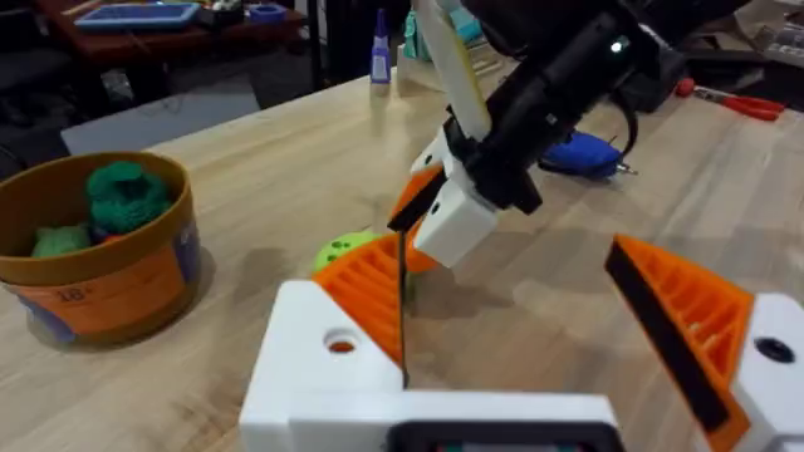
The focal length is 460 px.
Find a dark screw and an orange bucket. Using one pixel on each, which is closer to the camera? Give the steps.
Dark screw: at (771, 347), depth ≈ 10.9 cm
Orange bucket: at (104, 293), depth ≈ 30.5 cm
Depths: 10.9 < 30.5
Answer: dark screw
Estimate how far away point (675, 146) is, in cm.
65.1
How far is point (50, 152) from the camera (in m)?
2.317
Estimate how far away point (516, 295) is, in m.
0.404
